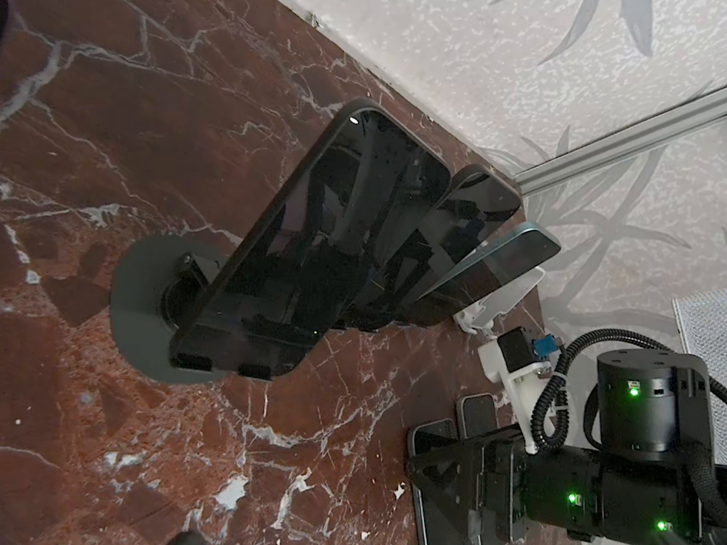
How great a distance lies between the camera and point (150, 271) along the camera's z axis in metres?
0.291

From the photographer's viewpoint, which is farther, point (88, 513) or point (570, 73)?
point (570, 73)

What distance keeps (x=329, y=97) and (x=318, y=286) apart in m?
0.264

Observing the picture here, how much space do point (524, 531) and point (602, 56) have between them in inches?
20.80

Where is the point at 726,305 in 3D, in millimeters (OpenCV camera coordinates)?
(466, 40, 560)

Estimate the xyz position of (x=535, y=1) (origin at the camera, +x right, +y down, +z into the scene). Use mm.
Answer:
(186, -271, 500)

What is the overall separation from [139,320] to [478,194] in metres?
0.202

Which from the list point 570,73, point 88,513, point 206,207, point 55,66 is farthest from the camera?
point 570,73

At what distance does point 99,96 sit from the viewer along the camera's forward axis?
29.7cm

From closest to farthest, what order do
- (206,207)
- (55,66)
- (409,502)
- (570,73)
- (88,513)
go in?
(88,513)
(55,66)
(206,207)
(409,502)
(570,73)

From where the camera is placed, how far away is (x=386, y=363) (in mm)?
426

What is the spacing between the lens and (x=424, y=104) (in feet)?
1.985

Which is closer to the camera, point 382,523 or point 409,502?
point 382,523

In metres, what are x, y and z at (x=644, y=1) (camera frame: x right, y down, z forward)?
(0.313, -0.281, 0.505)

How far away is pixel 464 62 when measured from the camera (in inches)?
22.73

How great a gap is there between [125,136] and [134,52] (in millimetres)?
57

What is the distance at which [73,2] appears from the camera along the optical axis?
0.986ft

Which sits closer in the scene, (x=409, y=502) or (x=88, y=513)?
(x=88, y=513)

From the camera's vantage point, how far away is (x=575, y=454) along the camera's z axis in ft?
1.116

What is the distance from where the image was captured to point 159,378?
0.918ft

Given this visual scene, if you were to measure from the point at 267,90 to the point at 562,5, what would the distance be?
0.340 meters

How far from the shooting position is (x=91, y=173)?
0.928 feet

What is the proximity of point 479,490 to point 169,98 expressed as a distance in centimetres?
32.9
